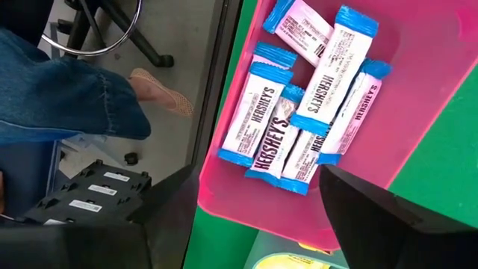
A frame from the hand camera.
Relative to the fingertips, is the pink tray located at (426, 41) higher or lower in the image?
higher

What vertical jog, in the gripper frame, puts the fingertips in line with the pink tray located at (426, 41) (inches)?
up: 2.2 inches

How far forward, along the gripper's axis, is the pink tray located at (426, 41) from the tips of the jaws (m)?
0.082 meters

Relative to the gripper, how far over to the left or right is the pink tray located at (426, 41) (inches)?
right: 4.7 inches

